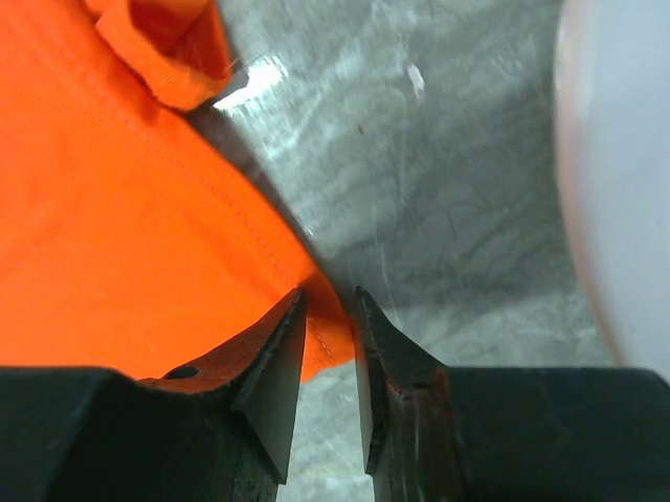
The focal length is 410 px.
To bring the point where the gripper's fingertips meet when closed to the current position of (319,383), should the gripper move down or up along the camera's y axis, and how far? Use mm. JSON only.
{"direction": "down", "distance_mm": 38}

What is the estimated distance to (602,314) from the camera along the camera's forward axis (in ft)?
0.463

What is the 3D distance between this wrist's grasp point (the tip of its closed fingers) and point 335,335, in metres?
0.018

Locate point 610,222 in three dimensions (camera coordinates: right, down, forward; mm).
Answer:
(82, -8, 125)

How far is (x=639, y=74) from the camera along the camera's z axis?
4.21 inches

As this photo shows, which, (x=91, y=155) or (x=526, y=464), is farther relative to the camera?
(x=91, y=155)

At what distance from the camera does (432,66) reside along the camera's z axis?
4.57 inches

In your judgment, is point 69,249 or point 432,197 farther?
point 69,249

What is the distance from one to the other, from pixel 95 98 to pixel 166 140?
0.97 inches

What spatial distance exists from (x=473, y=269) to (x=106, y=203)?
13.3 centimetres

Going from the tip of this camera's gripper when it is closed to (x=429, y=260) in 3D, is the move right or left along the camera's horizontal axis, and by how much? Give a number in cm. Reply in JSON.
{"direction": "right", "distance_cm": 3.5}

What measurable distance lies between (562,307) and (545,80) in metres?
0.077

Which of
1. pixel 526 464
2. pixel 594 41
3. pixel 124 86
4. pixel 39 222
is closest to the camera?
pixel 526 464

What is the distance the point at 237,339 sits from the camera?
0.097 meters

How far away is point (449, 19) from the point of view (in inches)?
4.36

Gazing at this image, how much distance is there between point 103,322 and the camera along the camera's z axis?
6.87 inches

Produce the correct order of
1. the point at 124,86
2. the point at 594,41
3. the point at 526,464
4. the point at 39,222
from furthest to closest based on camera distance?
the point at 39,222, the point at 124,86, the point at 594,41, the point at 526,464

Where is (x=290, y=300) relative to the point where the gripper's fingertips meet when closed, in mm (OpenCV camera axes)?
(-12, -2, -16)

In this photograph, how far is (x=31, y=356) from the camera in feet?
0.626

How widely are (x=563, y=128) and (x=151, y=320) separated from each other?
166mm

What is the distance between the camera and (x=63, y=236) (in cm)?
15.8

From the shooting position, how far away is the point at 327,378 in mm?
171

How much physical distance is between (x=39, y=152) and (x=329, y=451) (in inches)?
6.63

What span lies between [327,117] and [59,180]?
0.100 meters

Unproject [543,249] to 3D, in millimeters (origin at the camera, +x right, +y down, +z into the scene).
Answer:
(66, 0, 135)

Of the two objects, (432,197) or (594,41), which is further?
(432,197)

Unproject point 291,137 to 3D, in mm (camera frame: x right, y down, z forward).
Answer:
(-16, -35, 130)
